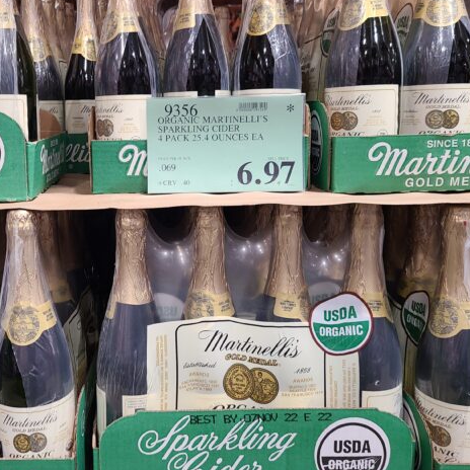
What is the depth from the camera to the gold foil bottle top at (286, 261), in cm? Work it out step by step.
Edges: (286, 205), (286, 300)
Actual span parallel to the image plane ≈ 10.3 cm
Span in pixels = 300 − 205 = 95 px
Focal length ≈ 580 px
Depth = focal length × actual span / span in pixels = 580 × 10.3 / 95 = 62.9 cm
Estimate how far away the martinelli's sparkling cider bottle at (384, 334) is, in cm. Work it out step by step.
Edges: (356, 204), (384, 412)
Actual span parallel to the image plane ≈ 23.1 cm
Span in pixels = √((384 − 356)² + (412 − 204)²) = 210 px
Depth = focal length × actual span / span in pixels = 580 × 23.1 / 210 = 63.8 cm
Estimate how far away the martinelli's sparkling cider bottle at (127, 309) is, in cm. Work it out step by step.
Edges: (131, 209), (100, 436)
Actual span parallel to the image plane ≈ 25.6 cm
Span in pixels = √((131 − 100)² + (436 − 209)²) = 229 px
Depth = focal length × actual span / span in pixels = 580 × 25.6 / 229 = 64.8 cm
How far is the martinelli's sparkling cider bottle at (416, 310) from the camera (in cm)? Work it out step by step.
Edges: (438, 204), (403, 387)
Actual span parallel to the image plane ≈ 22.0 cm
Span in pixels = √((438 − 403)² + (387 − 204)²) = 186 px
Depth = focal length × actual span / span in pixels = 580 × 22.0 / 186 = 68.6 cm
